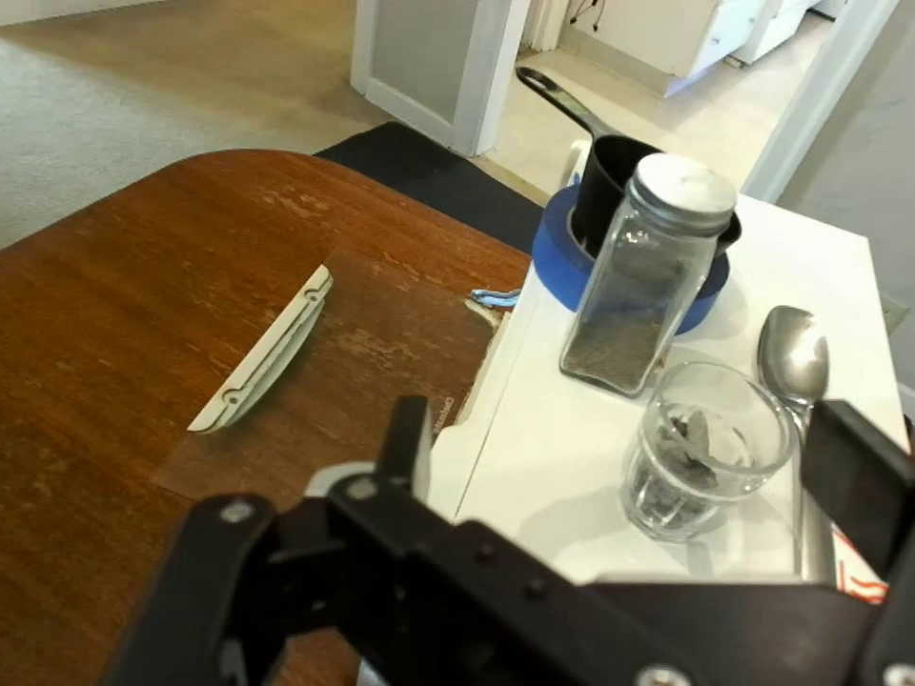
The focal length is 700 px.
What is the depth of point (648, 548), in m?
0.279
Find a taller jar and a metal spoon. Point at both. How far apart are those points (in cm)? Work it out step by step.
Taller jar: pixel (675, 211), depth ≈ 26.6 cm
Metal spoon: pixel (794, 351), depth ≈ 35.8 cm
Gap across the image ≈ 10.2 cm
Depth gap = 35.8 − 26.6 = 9.2 cm
Total distance = √(gap across the image² + depth gap²) = √(10.2² + 9.2²) = 13.7 cm
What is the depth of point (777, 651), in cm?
8.4
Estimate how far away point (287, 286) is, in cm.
63.1
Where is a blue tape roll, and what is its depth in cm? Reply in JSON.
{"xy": [560, 258], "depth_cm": 36.7}
